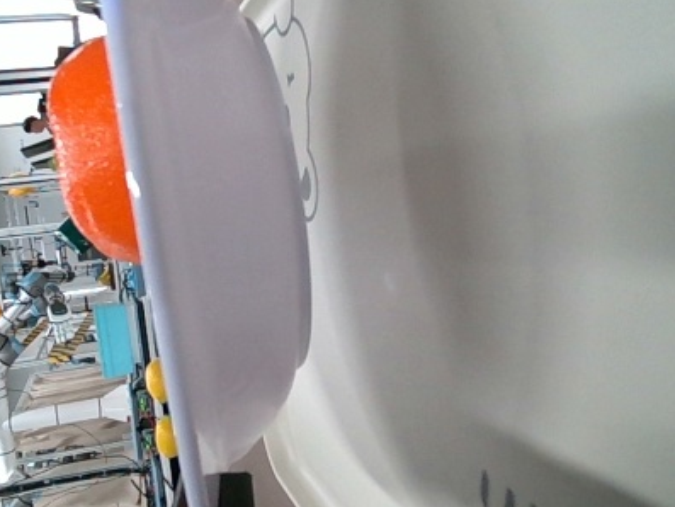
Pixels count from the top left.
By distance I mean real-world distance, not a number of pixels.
The Euclidean distance from point column 119, row 28 to point column 674, row 346 measures 4.4 inches.
The distance between the camera and point column 538, row 409 comes out to 6.5 inches.
The actual distance between point column 177, row 385 and point column 538, row 409 is close to 3.6 inches.
Between point column 119, row 28 and point column 342, row 385, the object deeper in the scene is point column 342, row 385.
The z-distance from the camera to point column 674, row 346 is 4.9 inches.
The difference in camera distance, point column 357, row 223 minus point column 177, row 385, is 5.3 inches.
Point column 408, row 29 appears at a camera distance of 7.8 inches.
